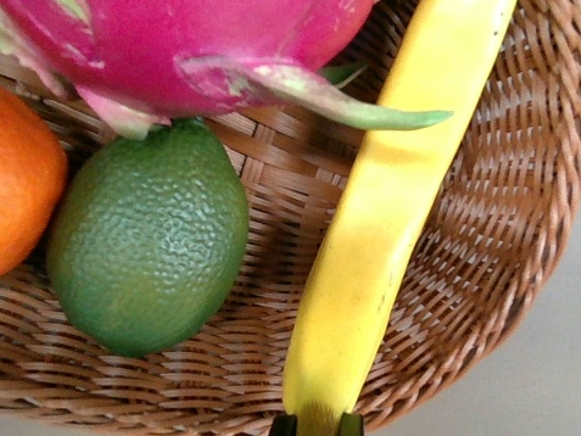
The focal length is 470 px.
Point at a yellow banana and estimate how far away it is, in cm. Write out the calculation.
Location: (452, 40)
Edge pixels: (338, 206), (418, 236)
Size in pixels = √((418 - 338)² + (236 - 206)²) = 85 px
True size ≈ 2.6 cm
Depth = focal length · true size / size in pixels = 470 · 2.6 / 85 = 14.4 cm
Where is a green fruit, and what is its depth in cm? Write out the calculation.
Location: (149, 229)
Edge pixels: (52, 284), (245, 195)
Size in pixels = √((245 - 52)² + (284 - 195)²) = 213 px
True size ≈ 7.2 cm
Depth = focal length · true size / size in pixels = 470 · 7.2 / 213 = 15.9 cm
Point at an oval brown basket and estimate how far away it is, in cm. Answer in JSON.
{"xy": [496, 233], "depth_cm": 21.8}
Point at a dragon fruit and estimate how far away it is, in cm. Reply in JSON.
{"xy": [155, 48], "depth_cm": 10.5}
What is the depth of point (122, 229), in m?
0.152
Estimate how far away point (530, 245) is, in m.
0.204
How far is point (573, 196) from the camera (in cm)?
19.5
